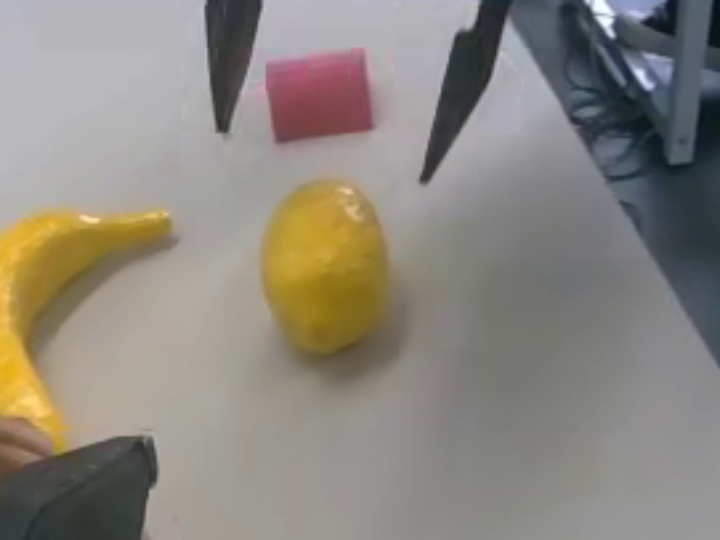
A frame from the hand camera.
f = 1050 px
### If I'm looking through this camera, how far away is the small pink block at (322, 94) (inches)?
19.6 in.

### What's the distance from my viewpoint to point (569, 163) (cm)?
48.2 cm.

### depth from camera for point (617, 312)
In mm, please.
400 mm.

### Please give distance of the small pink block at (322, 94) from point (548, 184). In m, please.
0.112 m.

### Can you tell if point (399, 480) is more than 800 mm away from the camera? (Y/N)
N.

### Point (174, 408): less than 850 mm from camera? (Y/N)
Y.

